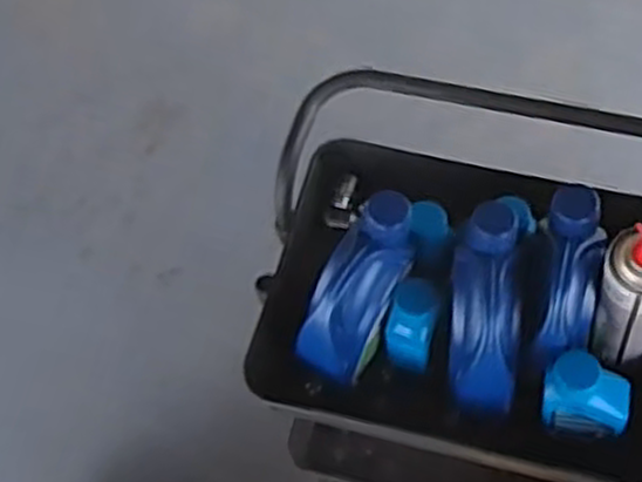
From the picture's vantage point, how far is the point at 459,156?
5.994 feet

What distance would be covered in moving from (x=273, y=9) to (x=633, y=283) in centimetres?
140.5

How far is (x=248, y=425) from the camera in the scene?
65.52 inches

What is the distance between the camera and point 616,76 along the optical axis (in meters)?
1.803

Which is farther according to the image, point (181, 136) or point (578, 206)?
point (181, 136)

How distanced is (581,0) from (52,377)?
4.249 ft

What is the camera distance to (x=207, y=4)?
2.002 meters

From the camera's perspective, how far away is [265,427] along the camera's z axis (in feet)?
5.448

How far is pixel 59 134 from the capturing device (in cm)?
182.0

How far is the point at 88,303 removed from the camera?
173.4 cm

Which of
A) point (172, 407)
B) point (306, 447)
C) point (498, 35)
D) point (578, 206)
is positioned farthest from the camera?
point (498, 35)

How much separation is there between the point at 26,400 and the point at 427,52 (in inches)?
41.64

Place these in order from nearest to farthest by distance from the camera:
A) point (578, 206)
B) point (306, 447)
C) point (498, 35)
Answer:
point (578, 206)
point (306, 447)
point (498, 35)

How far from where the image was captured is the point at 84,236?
1.730 m

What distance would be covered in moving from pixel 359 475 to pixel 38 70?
3.889 ft

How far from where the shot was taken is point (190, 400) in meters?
1.696

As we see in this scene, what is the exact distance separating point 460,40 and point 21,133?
90.5 cm

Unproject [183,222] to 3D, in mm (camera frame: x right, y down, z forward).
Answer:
(-261, -36, 1746)

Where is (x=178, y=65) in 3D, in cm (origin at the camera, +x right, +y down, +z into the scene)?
(-29.8, -37.0, 193.4)

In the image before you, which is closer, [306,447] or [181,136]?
[306,447]

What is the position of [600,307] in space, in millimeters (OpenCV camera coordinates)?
(254, 61, 810)

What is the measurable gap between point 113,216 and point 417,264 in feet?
3.399

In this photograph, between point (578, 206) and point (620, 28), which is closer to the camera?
point (578, 206)
